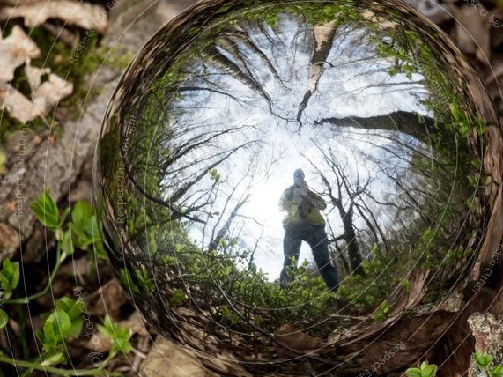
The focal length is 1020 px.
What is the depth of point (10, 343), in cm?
23.1
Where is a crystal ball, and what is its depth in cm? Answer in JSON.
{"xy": [299, 180], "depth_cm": 17.4}
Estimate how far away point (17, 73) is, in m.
0.25
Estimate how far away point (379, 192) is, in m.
0.18
